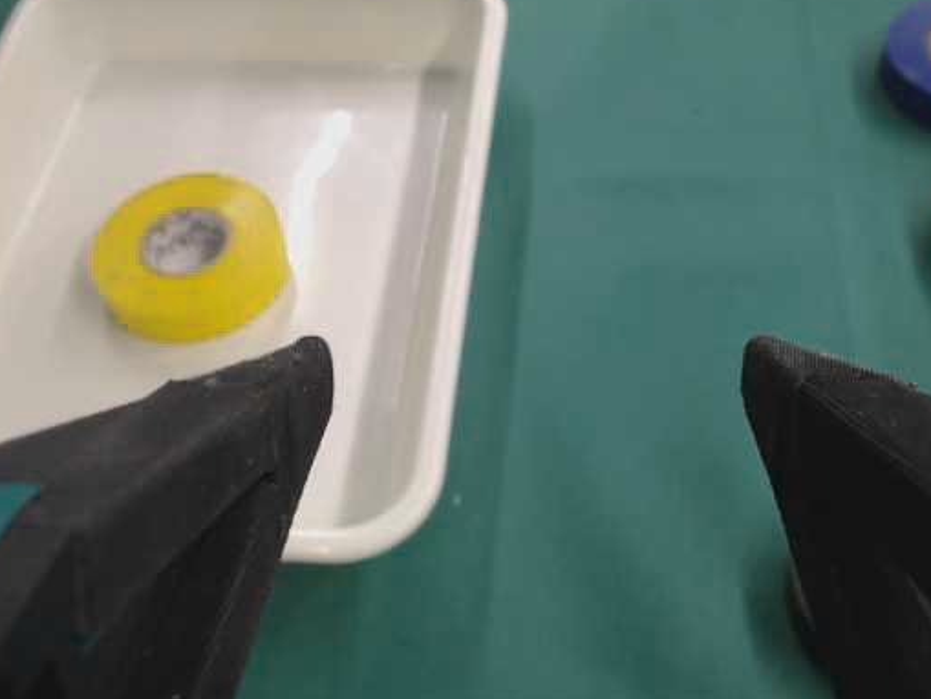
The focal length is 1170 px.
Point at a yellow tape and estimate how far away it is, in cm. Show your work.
Position in the image: (191, 260)
Edge pixels: (107, 300), (275, 216)
Size in pixels = √((275 − 107)² + (300 − 216)²) = 188 px
Physical size ≈ 7.4 cm
Distance = focal length × physical size ÷ size in pixels = 1170 × 7.4 ÷ 188 = 46.1 cm
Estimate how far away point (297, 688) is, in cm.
37.8
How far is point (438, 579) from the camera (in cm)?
40.0
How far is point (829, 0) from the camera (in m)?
0.581
